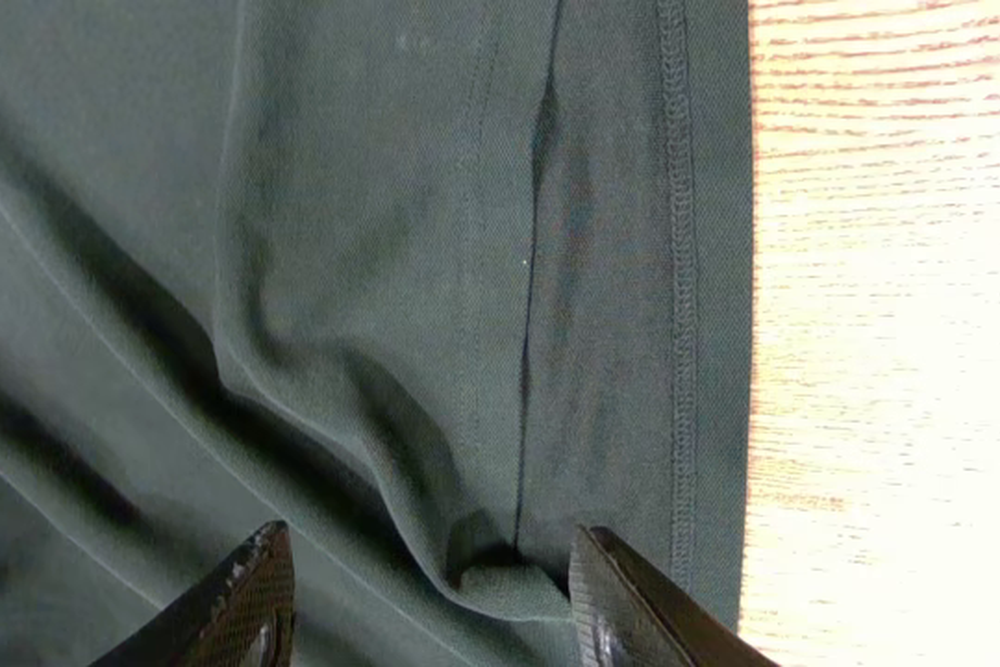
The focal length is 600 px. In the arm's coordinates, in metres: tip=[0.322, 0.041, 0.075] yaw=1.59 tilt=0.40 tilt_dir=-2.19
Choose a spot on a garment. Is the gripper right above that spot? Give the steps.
Garment: at (306, 265)
Where the gripper would land: (544, 397)
Gap right in the image ≈ -0.078 m
Gap up in the image ≈ 0.036 m
Image right, in the arm's axes = (cos(yaw), sin(yaw)) = (cos(1.59), sin(1.59)) = (-0.019, 1.000)
Image up, in the arm's axes = (-sin(yaw), cos(yaw)) = (-1.000, -0.019)
Move = gap right * image right + gap up * image up = -0.078 * (-0.019, 1.000) + 0.036 * (-1.000, -0.019) = (-0.035, -0.079) m
New position = tip + move = (0.322, 0.041) + (-0.035, -0.079) = (0.287, -0.038) m
Length of the move = sqrt((-0.035)^2 + (-0.079)^2) = 0.086 m
Lined up (within 0.02 m)? 0.086 >= 0.02, so no
